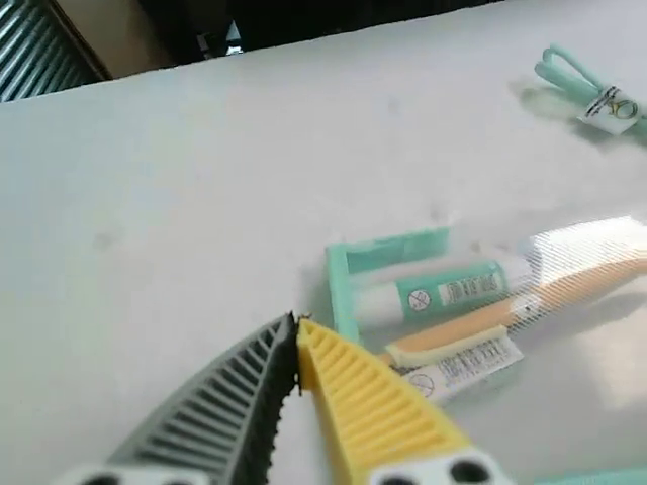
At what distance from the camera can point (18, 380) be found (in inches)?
9.07

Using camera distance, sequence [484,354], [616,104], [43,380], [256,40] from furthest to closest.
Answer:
[256,40] → [616,104] → [43,380] → [484,354]

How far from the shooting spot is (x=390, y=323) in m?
0.219

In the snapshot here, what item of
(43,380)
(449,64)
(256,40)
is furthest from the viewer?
(256,40)

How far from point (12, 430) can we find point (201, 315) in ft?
0.326

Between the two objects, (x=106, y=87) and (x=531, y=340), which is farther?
(x=106, y=87)

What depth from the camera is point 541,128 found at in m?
0.296

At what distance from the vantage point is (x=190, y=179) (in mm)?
316

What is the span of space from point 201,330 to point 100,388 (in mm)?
53

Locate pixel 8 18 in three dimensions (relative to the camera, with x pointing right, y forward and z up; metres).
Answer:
(-0.577, 0.826, 0.406)

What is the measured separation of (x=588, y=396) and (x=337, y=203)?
0.530 feet

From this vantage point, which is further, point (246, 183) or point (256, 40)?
point (256, 40)

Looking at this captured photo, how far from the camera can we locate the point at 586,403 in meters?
0.181

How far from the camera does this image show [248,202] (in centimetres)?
29.2

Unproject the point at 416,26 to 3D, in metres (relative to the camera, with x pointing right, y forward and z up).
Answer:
(0.082, 0.409, 0.191)

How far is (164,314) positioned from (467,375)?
15.5cm

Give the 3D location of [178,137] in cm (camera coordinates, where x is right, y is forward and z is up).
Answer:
(-11.2, 35.1, 7.9)

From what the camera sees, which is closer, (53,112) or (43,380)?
(43,380)

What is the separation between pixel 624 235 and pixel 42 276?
32.3 cm

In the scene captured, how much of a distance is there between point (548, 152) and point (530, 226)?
6.5cm

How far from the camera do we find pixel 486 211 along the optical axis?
257 mm

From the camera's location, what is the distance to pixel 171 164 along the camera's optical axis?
33.0 cm

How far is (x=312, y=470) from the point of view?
0.593 ft
